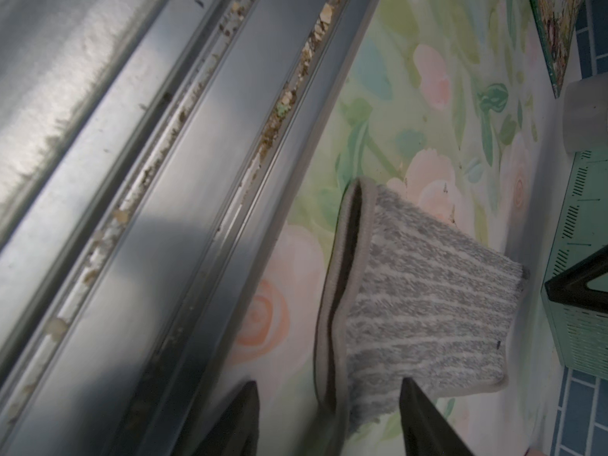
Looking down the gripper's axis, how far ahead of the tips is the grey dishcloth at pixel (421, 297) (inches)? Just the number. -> 2.5
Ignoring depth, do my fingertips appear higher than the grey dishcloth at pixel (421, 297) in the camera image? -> no
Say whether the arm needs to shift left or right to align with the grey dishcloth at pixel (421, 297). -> right
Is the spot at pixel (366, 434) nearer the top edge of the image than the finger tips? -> no
